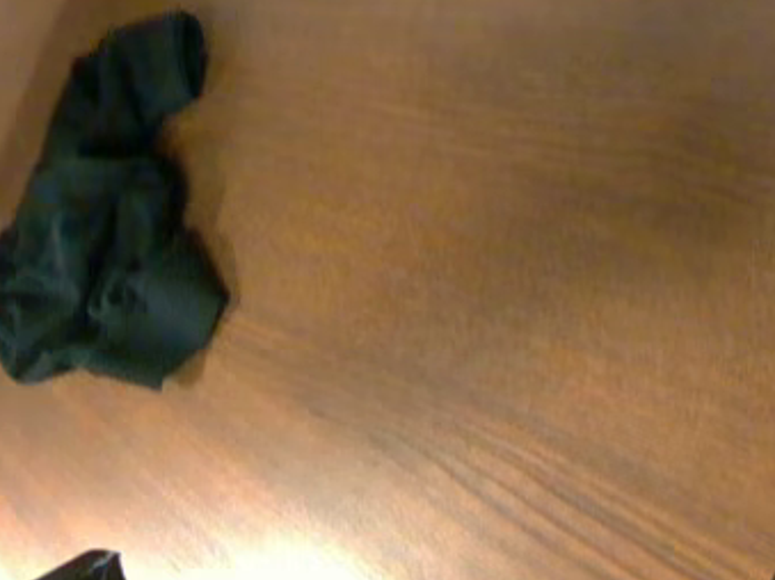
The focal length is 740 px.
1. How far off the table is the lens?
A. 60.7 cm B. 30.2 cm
B. 30.2 cm
